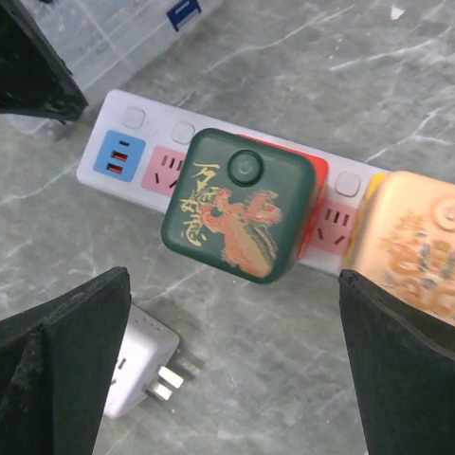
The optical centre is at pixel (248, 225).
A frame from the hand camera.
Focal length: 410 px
In m, what are the coordinates of the long white power strip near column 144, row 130 in a camera-aligned frame (x right, y up, z forward) whose origin is the gripper's fingertip point?

(-0.073, 0.091, 0.162)

